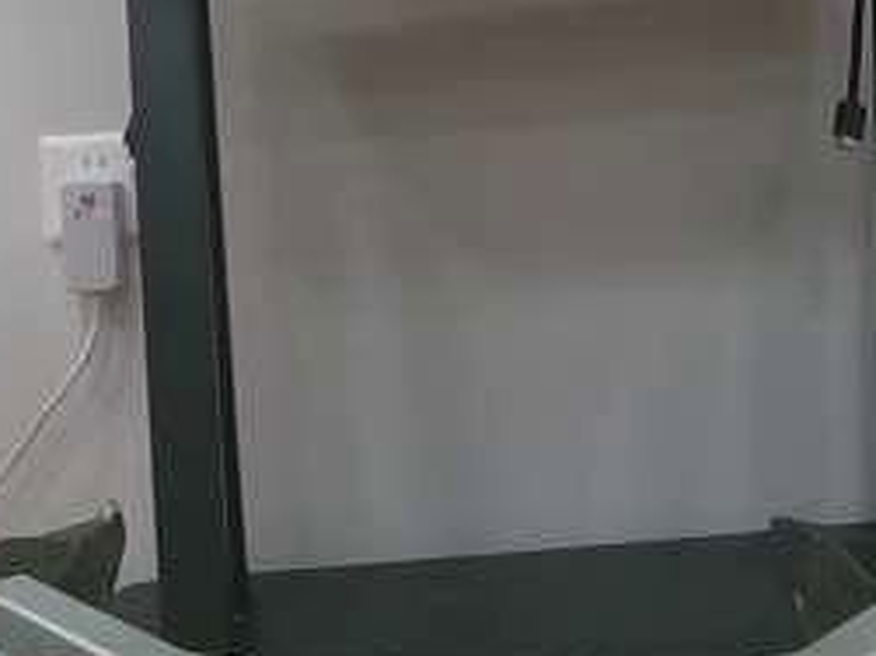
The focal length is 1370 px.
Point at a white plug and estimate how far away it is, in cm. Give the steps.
Position in the image: (88, 200)
Edge pixels: (92, 183), (92, 291)
Size in the image = 291 − 183 = 108 px
Actual size ≈ 8.4 cm
Depth = focal length × actual size / size in the image = 1370 × 8.4 / 108 = 106.6 cm
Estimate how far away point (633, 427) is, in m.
1.12
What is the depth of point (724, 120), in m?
1.09
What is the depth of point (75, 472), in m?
1.11
